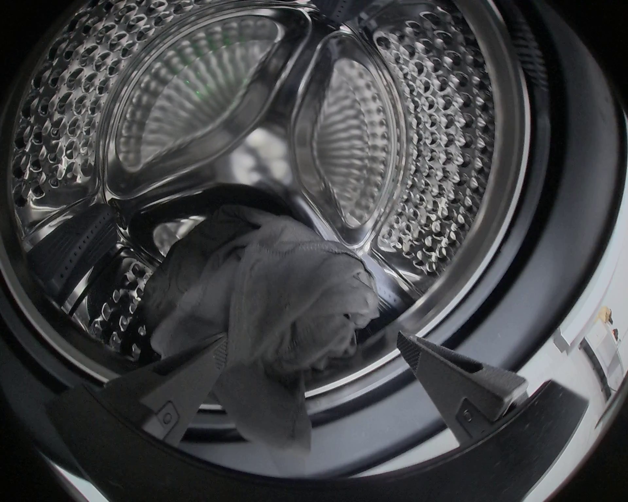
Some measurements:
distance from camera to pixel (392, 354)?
The estimated depth of pixel (392, 354) from the camera is 12.3 cm.
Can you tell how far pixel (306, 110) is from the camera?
Along the camera's viewing axis, pixel (306, 110) is 17.5 cm out.
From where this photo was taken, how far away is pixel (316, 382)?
The depth of pixel (316, 382) is 12.1 cm.
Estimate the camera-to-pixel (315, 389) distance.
Pixel (315, 389) sits 11.5 cm from the camera.
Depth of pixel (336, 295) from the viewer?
The distance from the camera to pixel (336, 295) is 11.8 cm.
